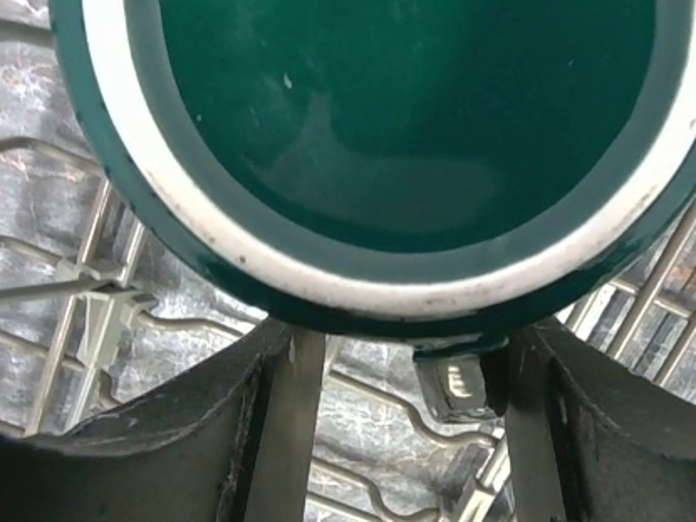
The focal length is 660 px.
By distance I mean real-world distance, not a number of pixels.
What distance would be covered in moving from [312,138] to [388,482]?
0.472 feet

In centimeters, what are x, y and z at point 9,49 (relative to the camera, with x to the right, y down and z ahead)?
(-8.7, -5.5, 17.6)

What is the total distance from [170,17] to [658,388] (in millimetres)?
78

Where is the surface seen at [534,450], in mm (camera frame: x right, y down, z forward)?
(29, 29, 101)

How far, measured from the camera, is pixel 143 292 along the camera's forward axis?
7.54 inches

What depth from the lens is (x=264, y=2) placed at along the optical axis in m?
0.083

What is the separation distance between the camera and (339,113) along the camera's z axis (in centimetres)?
8.6

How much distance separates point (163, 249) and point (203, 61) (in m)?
0.113

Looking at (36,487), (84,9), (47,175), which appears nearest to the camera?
(36,487)

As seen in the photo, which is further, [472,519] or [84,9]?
[472,519]

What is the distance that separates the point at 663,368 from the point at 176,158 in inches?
5.98

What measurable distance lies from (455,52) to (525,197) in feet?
0.071

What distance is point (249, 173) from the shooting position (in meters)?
0.084

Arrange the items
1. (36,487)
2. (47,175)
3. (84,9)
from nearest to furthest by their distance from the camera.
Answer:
1. (36,487)
2. (84,9)
3. (47,175)

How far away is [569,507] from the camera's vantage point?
0.079 meters

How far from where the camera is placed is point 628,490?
57 mm

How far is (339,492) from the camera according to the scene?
0.675 feet

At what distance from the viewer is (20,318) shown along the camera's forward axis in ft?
0.655

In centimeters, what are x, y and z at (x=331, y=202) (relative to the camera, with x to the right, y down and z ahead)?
(-0.2, -0.8, 8.5)

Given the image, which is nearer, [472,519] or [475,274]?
[475,274]

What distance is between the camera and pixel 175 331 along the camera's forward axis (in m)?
0.194

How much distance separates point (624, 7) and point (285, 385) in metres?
0.075

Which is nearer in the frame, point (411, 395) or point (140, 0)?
point (140, 0)
